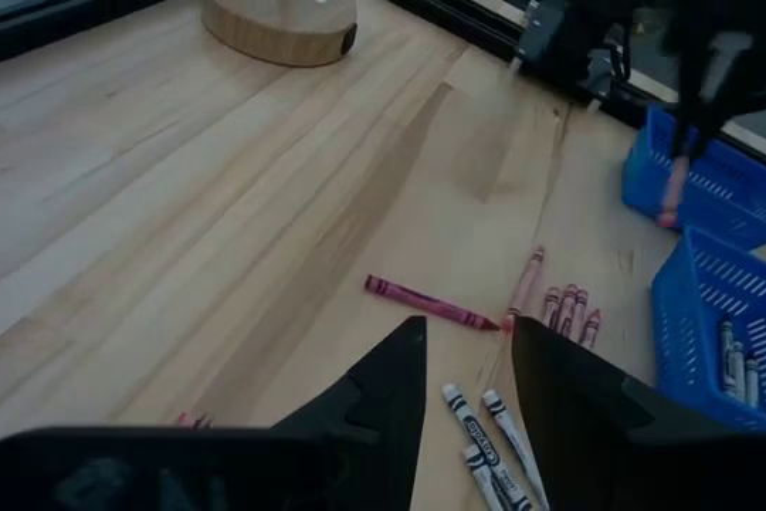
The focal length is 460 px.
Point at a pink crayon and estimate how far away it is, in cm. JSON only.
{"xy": [379, 286], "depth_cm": 29.4}
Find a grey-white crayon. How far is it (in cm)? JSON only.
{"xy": [454, 399], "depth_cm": 26.3}
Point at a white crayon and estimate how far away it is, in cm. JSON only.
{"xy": [474, 456], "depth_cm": 24.6}
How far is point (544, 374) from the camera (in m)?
0.084
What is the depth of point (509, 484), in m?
0.240
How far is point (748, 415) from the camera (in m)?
0.259
